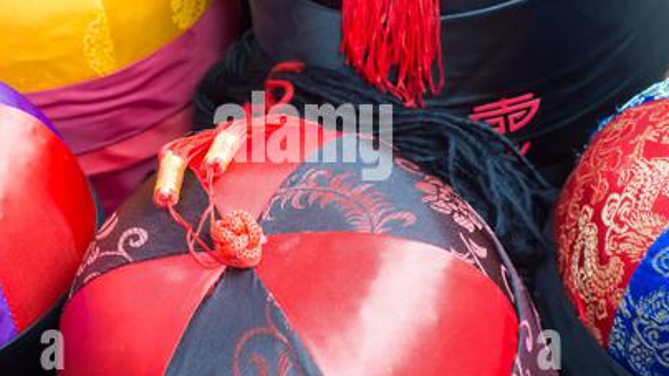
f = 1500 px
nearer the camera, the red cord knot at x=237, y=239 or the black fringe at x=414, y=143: the red cord knot
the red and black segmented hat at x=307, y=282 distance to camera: 54.8 cm
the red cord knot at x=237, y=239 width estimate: 2.1 cm
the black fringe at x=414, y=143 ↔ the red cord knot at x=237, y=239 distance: 13.7 cm
